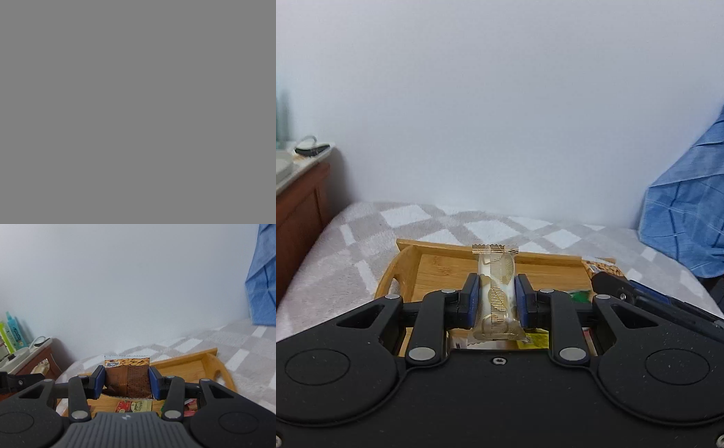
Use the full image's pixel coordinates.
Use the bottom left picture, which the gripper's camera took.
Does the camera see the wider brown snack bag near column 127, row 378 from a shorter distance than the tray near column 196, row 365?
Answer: yes
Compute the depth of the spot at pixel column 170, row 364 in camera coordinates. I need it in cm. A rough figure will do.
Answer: 37
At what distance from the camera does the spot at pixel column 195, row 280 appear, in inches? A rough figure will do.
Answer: 20
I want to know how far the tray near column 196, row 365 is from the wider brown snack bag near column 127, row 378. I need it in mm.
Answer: 256
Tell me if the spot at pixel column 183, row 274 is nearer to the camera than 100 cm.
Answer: yes
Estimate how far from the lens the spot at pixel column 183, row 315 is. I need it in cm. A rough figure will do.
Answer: 56
